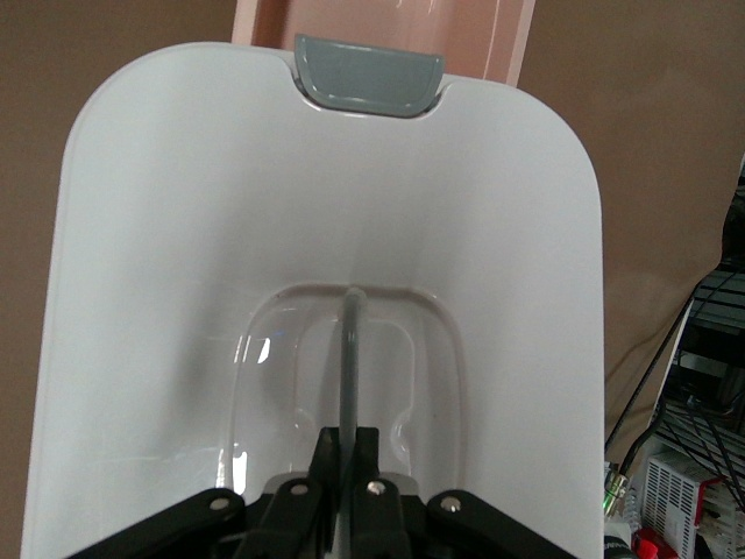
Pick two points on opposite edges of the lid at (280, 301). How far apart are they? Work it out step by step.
Real size ≈ 20.9 cm
Opposite edges: (47, 301), (602, 301)
Apparent size = 602 − 47 = 555 px
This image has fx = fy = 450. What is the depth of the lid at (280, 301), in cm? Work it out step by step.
Distance from the camera = focal length × real size ÷ apparent size = 450 × 20.9 ÷ 555 = 16.9 cm
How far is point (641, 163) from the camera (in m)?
0.638
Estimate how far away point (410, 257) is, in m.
0.201
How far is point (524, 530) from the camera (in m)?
0.100
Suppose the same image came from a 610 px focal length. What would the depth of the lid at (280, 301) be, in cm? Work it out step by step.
Distance from the camera = focal length × real size ÷ apparent size = 610 × 20.9 ÷ 555 = 23.0 cm
